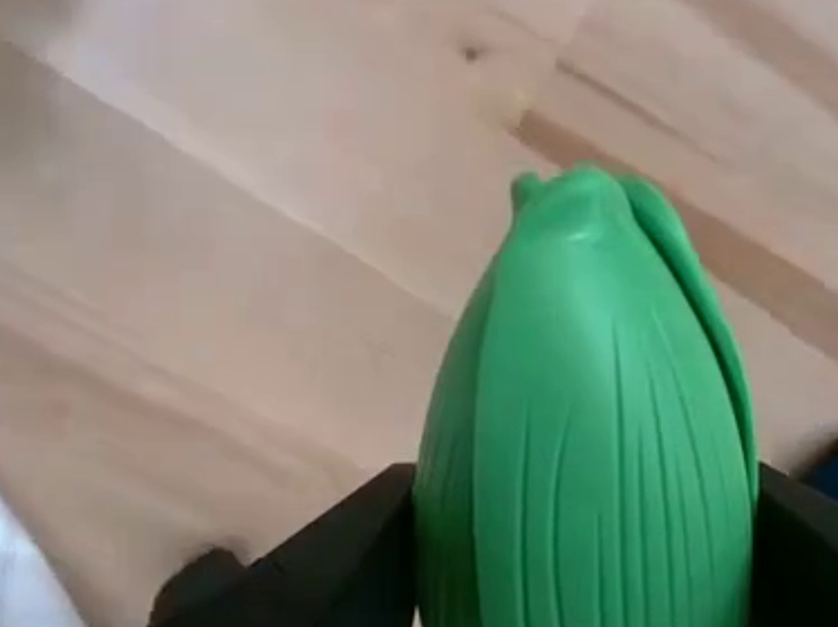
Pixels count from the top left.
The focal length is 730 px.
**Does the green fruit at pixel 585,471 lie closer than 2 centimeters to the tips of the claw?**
No

